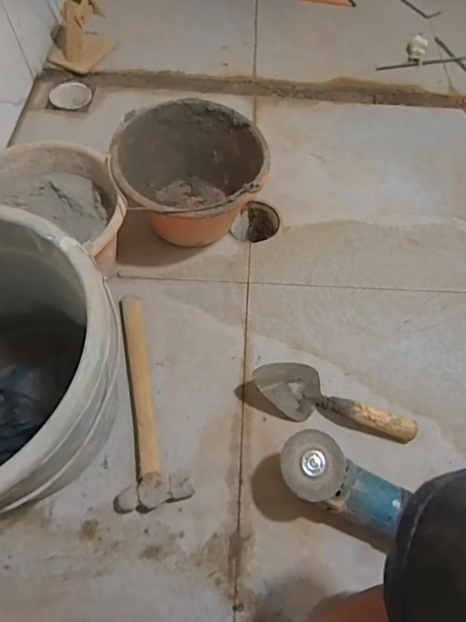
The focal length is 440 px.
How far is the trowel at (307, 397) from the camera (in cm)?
65.1
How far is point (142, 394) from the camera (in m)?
0.636
